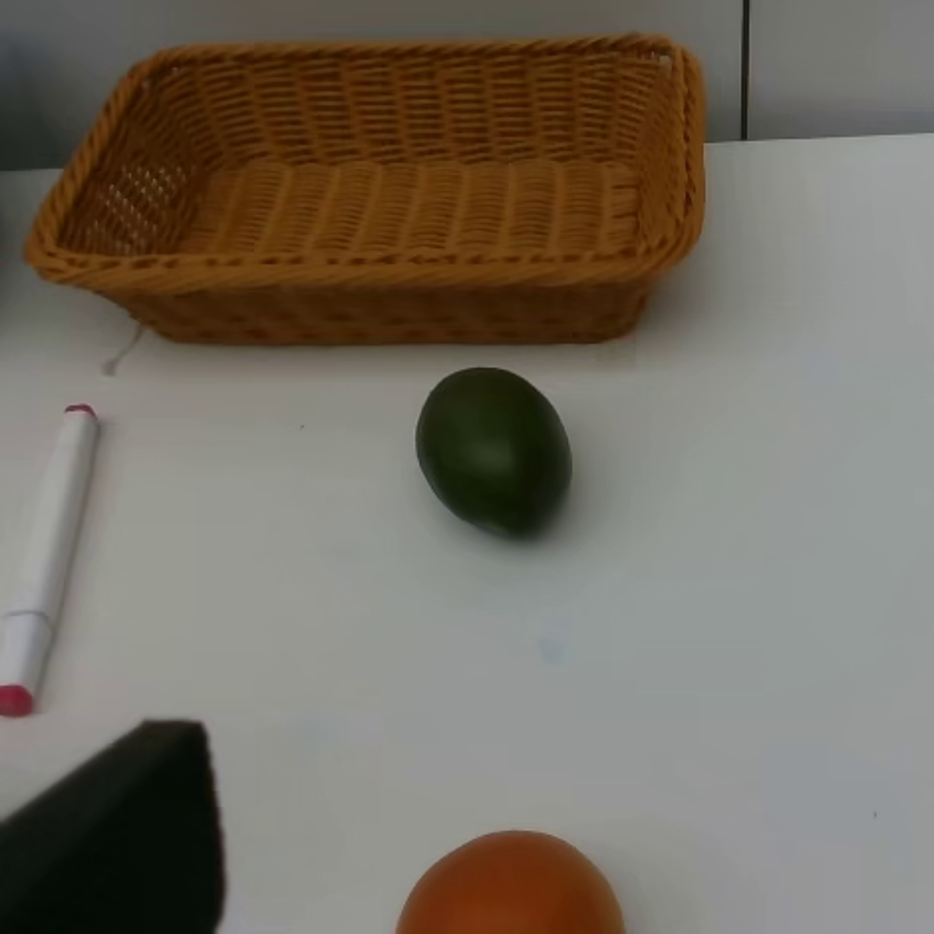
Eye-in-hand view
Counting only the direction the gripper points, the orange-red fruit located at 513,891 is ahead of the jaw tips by 166 mm.
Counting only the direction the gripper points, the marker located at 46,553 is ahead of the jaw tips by 341 mm.
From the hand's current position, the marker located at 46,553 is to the left.
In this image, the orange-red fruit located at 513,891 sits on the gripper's left.
